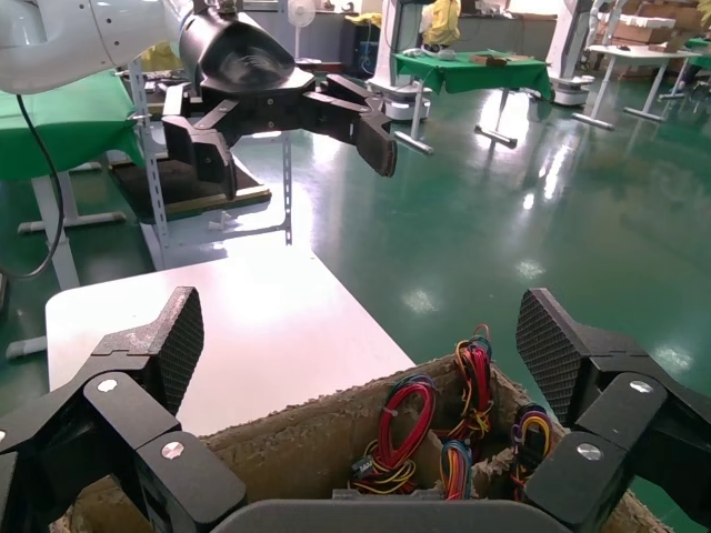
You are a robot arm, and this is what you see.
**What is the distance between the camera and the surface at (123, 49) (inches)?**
18.8 inches

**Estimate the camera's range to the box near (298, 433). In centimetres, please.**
41.9 centimetres

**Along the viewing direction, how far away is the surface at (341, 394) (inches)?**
17.2 inches

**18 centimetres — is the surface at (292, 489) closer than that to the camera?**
no

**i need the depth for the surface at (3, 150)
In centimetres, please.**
120.3 centimetres

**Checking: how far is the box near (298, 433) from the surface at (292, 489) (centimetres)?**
6.8 centimetres

